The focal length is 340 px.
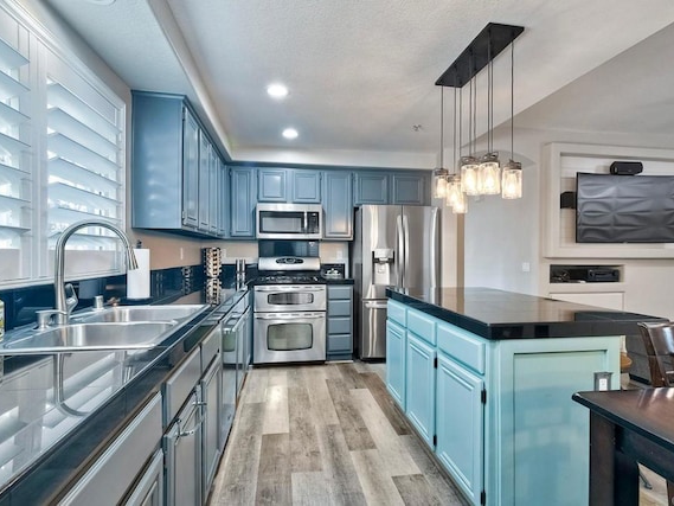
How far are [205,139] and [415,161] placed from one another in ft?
8.16

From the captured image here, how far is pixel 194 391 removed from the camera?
4.44 feet

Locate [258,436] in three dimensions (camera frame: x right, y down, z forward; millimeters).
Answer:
(-522, 1224, 2273)

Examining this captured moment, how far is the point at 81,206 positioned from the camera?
1701 millimetres

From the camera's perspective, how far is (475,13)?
1.74 metres

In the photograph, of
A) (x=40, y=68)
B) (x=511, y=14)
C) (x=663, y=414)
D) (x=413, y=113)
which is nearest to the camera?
(x=663, y=414)

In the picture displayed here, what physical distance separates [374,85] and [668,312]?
4468 mm

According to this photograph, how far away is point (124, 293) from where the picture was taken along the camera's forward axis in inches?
80.4

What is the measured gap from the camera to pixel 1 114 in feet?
3.79

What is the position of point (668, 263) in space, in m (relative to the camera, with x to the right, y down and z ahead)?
(3.93, 0.12, 4.08)

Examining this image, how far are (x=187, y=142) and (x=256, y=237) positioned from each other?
1741 millimetres

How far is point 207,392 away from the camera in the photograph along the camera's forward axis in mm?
1565

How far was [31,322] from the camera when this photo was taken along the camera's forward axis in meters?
1.34

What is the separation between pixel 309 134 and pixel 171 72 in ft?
5.73

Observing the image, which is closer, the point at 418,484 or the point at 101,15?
the point at 101,15

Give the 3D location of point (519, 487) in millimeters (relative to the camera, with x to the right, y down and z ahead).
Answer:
(748, 961, 1407)

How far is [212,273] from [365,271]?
1.68 m

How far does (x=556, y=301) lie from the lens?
2.02 meters

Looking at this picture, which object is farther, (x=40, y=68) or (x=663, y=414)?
(x=40, y=68)

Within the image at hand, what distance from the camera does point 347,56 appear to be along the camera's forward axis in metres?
2.12

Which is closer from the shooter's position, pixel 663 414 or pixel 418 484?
pixel 663 414

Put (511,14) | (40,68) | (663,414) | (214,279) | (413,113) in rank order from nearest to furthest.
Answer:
(663,414)
(40,68)
(511,14)
(413,113)
(214,279)

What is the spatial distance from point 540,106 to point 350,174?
2.06 m
